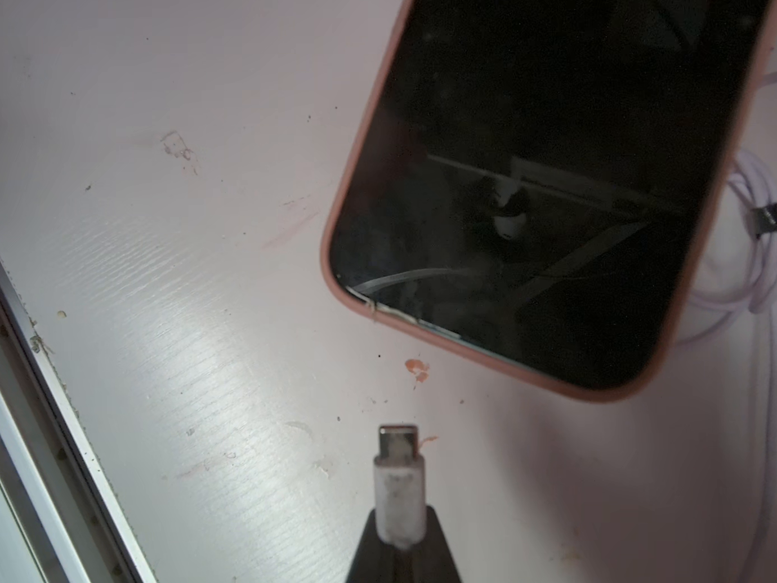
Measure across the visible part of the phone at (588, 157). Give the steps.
Real size ~ 7.4 cm
Endpoints: (376, 86), (717, 201)
Apparent size = sqrt((717 - 376)**2 + (201 - 86)**2) = 360 px
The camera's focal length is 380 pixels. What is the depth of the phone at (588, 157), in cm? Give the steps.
Depth = focal length * real size / apparent size = 380 * 7.4 / 360 = 7.8 cm
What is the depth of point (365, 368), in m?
0.20
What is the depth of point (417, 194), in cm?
8.4
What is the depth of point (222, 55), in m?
0.21
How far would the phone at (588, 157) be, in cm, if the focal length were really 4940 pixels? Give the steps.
Depth = focal length * real size / apparent size = 4940 * 7.4 / 360 = 101.5 cm
